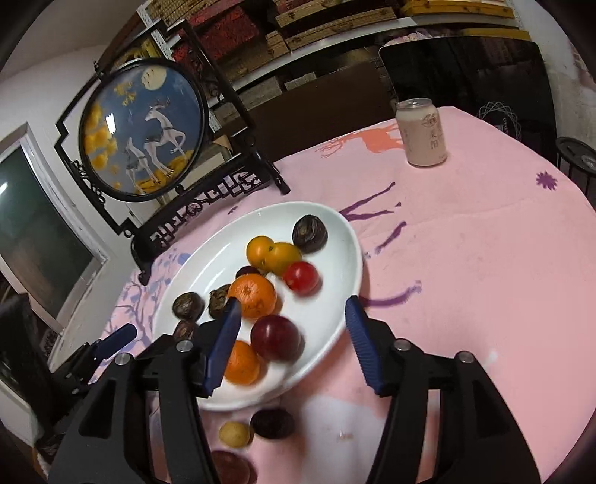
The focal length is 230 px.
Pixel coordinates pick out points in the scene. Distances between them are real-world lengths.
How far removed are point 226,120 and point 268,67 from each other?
37.7 cm

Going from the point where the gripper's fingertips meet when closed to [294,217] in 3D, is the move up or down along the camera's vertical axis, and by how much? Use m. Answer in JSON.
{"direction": "up", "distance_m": 0.069}

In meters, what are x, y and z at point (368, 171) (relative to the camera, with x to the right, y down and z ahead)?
(0.114, -0.110, 0.329)

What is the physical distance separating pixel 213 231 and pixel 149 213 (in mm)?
1207

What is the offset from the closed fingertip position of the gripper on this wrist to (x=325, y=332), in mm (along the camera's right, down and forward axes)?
(22, 33, 38)

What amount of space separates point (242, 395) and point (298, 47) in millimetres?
1163

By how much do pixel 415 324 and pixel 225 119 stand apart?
1266 mm

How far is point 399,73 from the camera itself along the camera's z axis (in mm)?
690

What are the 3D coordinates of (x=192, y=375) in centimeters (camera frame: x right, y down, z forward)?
(-3.6, 4.6, 6.4)

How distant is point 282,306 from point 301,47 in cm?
107.8

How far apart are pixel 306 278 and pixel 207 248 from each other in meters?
0.188

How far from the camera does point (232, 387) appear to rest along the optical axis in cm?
16.5

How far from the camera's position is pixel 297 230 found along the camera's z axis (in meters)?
0.252

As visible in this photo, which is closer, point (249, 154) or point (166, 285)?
point (166, 285)

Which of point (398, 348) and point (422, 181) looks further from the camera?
point (422, 181)

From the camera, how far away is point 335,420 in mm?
122

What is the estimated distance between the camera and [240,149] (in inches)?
16.61

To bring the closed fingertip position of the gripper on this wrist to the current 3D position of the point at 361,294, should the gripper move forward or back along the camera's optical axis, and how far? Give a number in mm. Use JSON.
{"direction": "forward", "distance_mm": 61}

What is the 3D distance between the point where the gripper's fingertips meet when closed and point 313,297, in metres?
0.080

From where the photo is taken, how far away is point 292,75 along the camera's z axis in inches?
35.66

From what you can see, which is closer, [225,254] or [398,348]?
[398,348]

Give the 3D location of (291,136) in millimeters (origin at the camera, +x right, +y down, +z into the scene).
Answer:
(-20, -517, 1034)

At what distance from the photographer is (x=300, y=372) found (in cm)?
12.7

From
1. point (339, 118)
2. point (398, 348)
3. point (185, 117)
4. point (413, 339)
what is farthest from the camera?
point (339, 118)

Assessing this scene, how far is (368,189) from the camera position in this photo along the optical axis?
294 millimetres

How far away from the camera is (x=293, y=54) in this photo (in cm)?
77.7

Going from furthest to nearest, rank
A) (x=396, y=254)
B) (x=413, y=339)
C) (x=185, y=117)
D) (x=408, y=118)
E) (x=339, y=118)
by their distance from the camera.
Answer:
(x=339, y=118) → (x=185, y=117) → (x=408, y=118) → (x=396, y=254) → (x=413, y=339)
